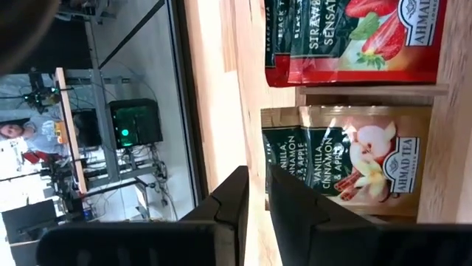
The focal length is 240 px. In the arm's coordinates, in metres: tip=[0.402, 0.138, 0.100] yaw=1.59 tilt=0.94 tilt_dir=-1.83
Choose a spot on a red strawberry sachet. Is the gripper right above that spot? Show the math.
Red strawberry sachet: pixel (361, 37)
Spot straight below the gripper: (313, 164)
Gap right in the picture ≈ 0.023 m
Gap up in the picture ≈ 0.064 m
Picture right, in the arm's axes = (cos(yaw), sin(yaw)) = (cos(1.59), sin(1.59)) = (-0.019, 1.000)
Picture up, in the arm's axes = (-sin(yaw), cos(yaw)) = (-1.000, -0.019)
Move = gap right × picture right + gap up × picture up = 0.023 × (-0.019, 1.000) + 0.064 × (-1.000, -0.019) = (-0.064, 0.022) m
Target = tip + move = (0.402, 0.138) + (-0.064, 0.022) = (0.338, 0.160) m
Length of the move = √((-0.064)² + 0.022²) = 0.068 m
Lined up (within 0.02 m)? 0.068 ≥ 0.02, so no
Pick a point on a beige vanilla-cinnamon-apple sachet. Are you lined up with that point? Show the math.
Beige vanilla-cinnamon-apple sachet: pixel (354, 162)
Spot straight below the gripper: (313, 164)
Gap right in the picture ≈ 0.018 m
Gap up in the picture ≈ 0.003 m
Picture right, in the arm's axes = (cos(yaw), sin(yaw)) = (cos(1.59), sin(1.59)) = (-0.019, 1.000)
Picture up, in the arm's axes = (-sin(yaw), cos(yaw)) = (-1.000, -0.019)
Move = gap right × picture right + gap up × picture up = 0.018 × (-0.019, 1.000) + 0.003 × (-1.000, -0.019) = (-0.003, 0.018) m
Target = tip + move = (0.402, 0.138) + (-0.003, 0.018) = (0.399, 0.156) m
Length of the move = √((-0.003)² + 0.018²) = 0.018 m
Lined up (within 0.02 m)? 0.018 < 0.02, so yes
